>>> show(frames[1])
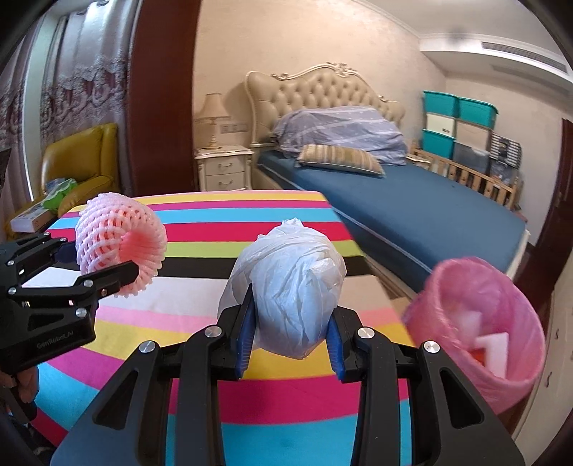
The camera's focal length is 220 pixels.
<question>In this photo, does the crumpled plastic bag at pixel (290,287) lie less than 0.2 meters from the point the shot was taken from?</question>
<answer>Yep.</answer>
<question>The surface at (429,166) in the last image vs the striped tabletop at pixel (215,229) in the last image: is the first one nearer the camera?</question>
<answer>Nope.</answer>
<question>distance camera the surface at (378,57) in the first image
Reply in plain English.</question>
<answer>From the lens, the surface at (378,57) in the first image is about 1.907 meters away.</answer>
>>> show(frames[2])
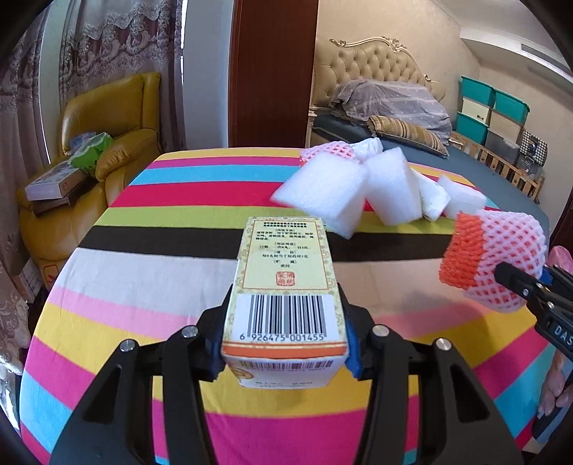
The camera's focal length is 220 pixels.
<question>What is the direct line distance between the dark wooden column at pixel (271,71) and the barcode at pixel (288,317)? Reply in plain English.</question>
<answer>The estimated distance from the barcode at pixel (288,317) to the dark wooden column at pixel (271,71) is 0.712 meters.</answer>
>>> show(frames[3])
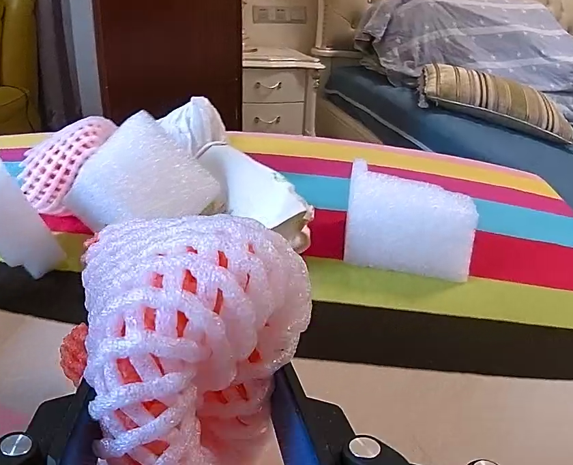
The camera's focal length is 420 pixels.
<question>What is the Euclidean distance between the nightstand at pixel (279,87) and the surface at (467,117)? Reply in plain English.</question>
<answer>The nightstand at pixel (279,87) and the surface at (467,117) are 0.745 meters apart.</answer>
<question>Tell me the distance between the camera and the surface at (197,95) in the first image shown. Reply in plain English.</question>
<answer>The surface at (197,95) in the first image shown has a depth from the camera of 1.521 meters.</answer>
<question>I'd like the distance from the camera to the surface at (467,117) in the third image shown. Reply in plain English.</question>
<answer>Looking through the camera, the surface at (467,117) in the third image shown is about 1.157 meters away.</answer>
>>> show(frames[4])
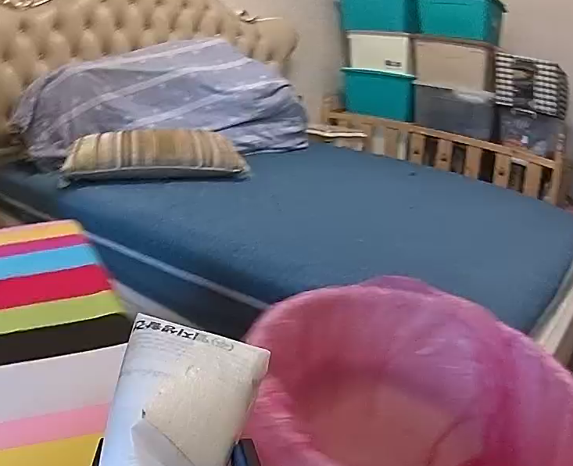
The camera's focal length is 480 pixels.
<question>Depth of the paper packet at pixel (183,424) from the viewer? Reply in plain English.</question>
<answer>The z-distance from the camera to the paper packet at pixel (183,424) is 0.104 meters.</answer>
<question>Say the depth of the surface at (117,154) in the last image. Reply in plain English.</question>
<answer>The estimated depth of the surface at (117,154) in the last image from the camera is 1.314 meters.</answer>
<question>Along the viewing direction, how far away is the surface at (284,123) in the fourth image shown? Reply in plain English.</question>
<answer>The surface at (284,123) in the fourth image shown has a depth from the camera of 2.204 meters.</answer>
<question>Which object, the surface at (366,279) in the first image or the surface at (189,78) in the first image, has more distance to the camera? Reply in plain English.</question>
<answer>Comparing the surface at (366,279) in the first image with the surface at (189,78) in the first image, the object at greater depth is the surface at (189,78) in the first image.</answer>
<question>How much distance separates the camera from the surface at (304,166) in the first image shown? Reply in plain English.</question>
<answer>The range from the camera to the surface at (304,166) in the first image shown is 1.327 meters.</answer>
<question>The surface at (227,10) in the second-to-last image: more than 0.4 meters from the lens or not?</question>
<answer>Yep.</answer>
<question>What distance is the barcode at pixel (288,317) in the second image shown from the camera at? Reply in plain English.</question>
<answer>From the lens, the barcode at pixel (288,317) in the second image shown is about 0.088 meters away.</answer>
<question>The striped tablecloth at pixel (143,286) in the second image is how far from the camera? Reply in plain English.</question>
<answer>Relative to the camera, the striped tablecloth at pixel (143,286) in the second image sits at a depth of 0.163 meters.</answer>
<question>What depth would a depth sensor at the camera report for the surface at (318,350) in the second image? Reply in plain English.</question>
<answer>In camera coordinates, the surface at (318,350) in the second image has a depth of 0.077 meters.</answer>
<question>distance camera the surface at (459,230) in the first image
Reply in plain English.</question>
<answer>The surface at (459,230) in the first image appears at a camera distance of 0.704 meters.</answer>
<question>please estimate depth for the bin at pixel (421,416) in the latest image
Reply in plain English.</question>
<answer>By my estimate, the bin at pixel (421,416) in the latest image is 0.378 meters from the camera.</answer>
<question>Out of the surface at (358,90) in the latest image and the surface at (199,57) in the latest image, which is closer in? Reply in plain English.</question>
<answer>Between the surface at (358,90) in the latest image and the surface at (199,57) in the latest image, the one that comes first in depth is the surface at (199,57) in the latest image.</answer>
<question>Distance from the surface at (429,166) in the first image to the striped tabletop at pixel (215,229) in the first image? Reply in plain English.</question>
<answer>The straight-line distance between the striped tabletop at pixel (215,229) in the first image and the surface at (429,166) in the first image is 3.281 meters.</answer>
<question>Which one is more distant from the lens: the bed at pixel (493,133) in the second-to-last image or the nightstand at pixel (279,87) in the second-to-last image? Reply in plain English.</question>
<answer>Between the bed at pixel (493,133) in the second-to-last image and the nightstand at pixel (279,87) in the second-to-last image, the object deeper in the scene is the nightstand.</answer>
